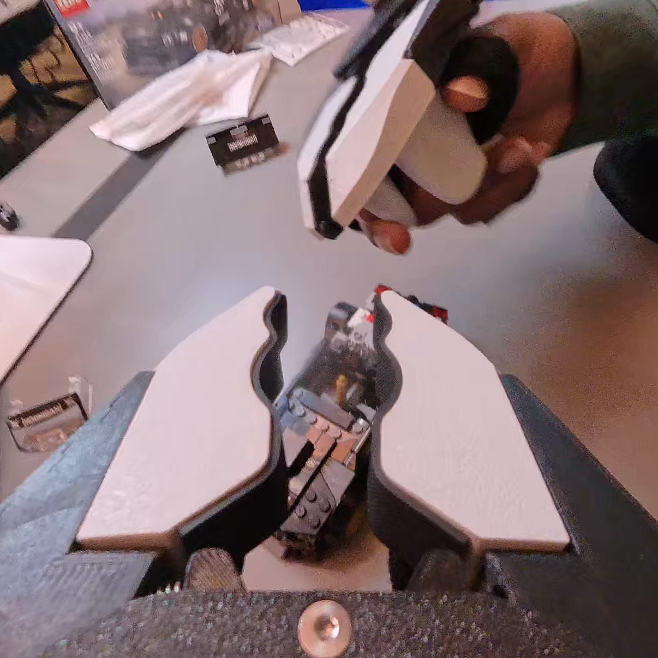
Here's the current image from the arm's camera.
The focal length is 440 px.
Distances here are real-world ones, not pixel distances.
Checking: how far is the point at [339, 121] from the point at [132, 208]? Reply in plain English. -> About 0.324 m.
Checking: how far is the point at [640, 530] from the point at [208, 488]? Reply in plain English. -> About 0.065 m.
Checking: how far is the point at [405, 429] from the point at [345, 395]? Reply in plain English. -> About 0.159 m.
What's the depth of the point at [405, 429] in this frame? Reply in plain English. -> Its depth is about 0.080 m.
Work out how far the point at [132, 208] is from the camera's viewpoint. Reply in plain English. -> It's 0.429 m away.
